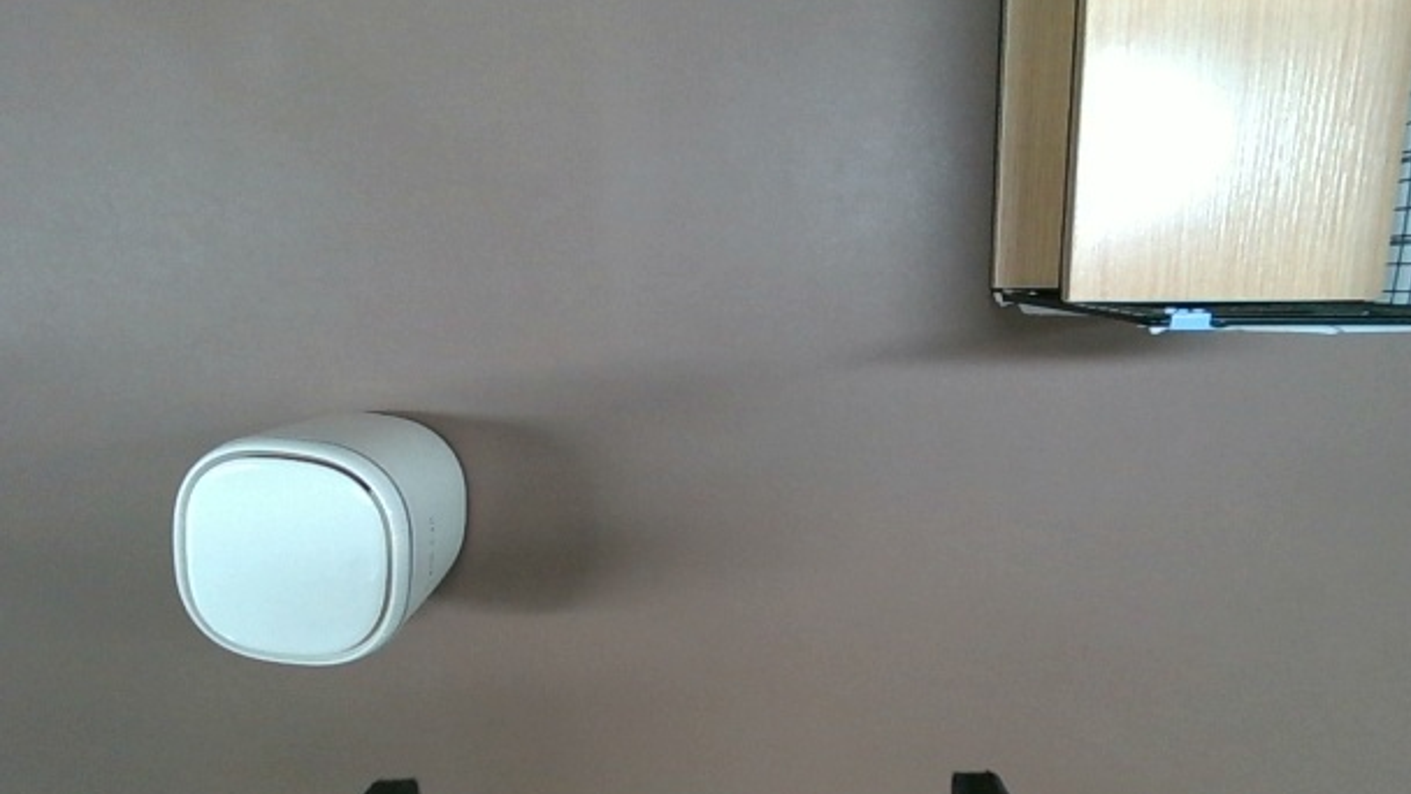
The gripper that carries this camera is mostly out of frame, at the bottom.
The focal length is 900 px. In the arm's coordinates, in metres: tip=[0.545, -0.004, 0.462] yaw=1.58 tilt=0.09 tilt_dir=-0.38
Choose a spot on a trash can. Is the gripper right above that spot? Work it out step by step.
Trash can: pixel (314, 539)
Spot straight below the gripper: (764, 393)
Offset right in the picture: about -0.247 m
Offset up in the picture: about -0.056 m
Picture right, in the arm's axes = (cos(yaw), sin(yaw)) = (cos(1.58), sin(1.58)) = (-0.009, 1.000)
Picture up, in the arm's axes = (-sin(yaw), cos(yaw)) = (-1.000, -0.009)
Move = offset right * picture right + offset up * picture up = -0.247 * (-0.009, 1.000) + (-0.056) * (-1.000, -0.009) = (0.058, -0.246) m
Target = tip + move = (0.545, -0.004) + (0.058, -0.246) = (0.603, -0.250) m
Length of the move = sqrt(0.058^2 + (-0.246)^2) = 0.253 m
Lined up (within 0.02 m)? 0.253 >= 0.02, so no
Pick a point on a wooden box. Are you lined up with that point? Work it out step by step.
Wooden box: pixel (1228, 110)
Spot straight below the gripper: (764, 393)
Offset right in the picture: about 0.224 m
Offset up in the picture: about 0.151 m
Picture right, in the arm's axes = (cos(yaw), sin(yaw)) = (cos(1.58), sin(1.58)) = (-0.009, 1.000)
Picture up, in the arm's axes = (-sin(yaw), cos(yaw)) = (-1.000, -0.009)
Move = offset right * picture right + offset up * picture up = 0.224 * (-0.009, 1.000) + 0.151 * (-1.000, -0.009) = (-0.153, 0.223) m
Target = tip + move = (0.545, -0.004) + (-0.153, 0.223) = (0.392, 0.219) m
Length of the move = sqrt((-0.153)^2 + 0.223^2) = 0.270 m
Lined up (within 0.02 m)? 0.270 >= 0.02, so no
